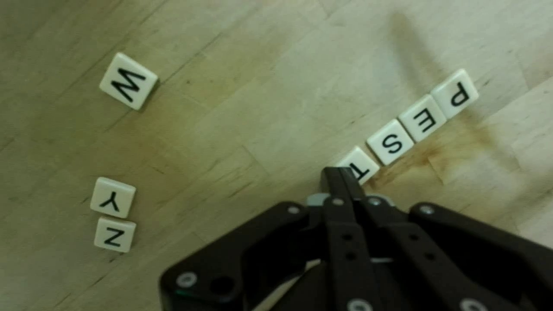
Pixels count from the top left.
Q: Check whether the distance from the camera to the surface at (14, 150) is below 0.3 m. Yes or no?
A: Yes
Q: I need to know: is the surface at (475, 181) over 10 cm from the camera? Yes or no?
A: Yes
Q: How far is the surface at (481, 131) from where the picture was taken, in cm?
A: 17 cm
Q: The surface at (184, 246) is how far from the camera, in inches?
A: 7 in
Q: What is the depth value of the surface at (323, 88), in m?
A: 0.15 m
